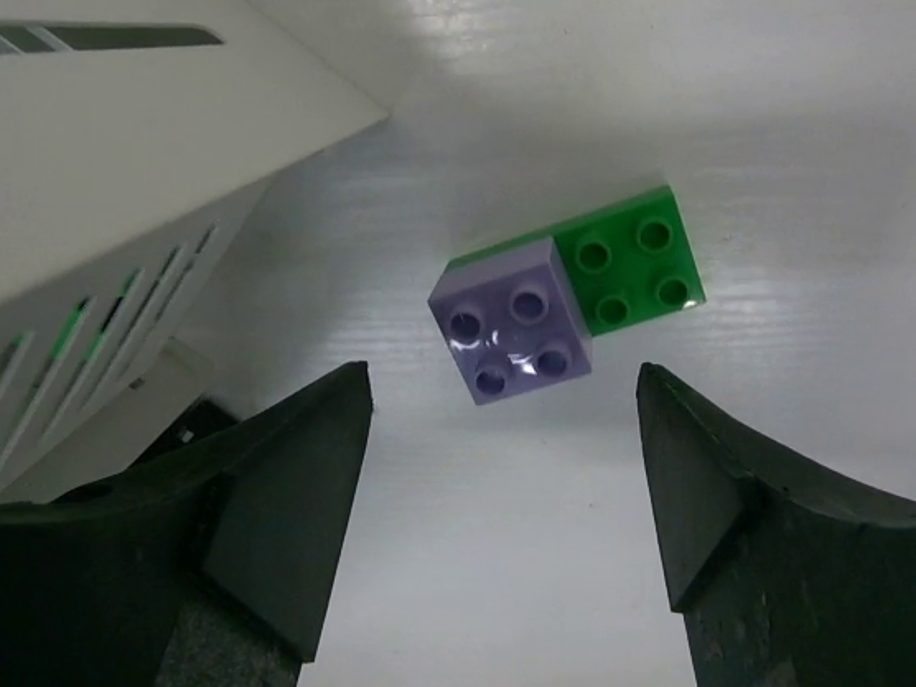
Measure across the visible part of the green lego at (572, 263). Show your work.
Physical size ≈ 3.1 cm
Edges: (559, 224), (597, 334)
Size in pixels = √((597 − 559)² + (334 − 224)²) = 116 px
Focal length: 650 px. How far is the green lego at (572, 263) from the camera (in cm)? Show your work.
Depth = focal length × physical size / size in pixels = 650 × 3.1 / 116 = 17.4 cm
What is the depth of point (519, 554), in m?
0.222
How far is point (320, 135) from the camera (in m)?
0.130
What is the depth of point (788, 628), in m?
0.062
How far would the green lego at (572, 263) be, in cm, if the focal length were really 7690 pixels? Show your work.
Depth = focal length × physical size / size in pixels = 7690 × 3.1 / 116 = 205.5 cm
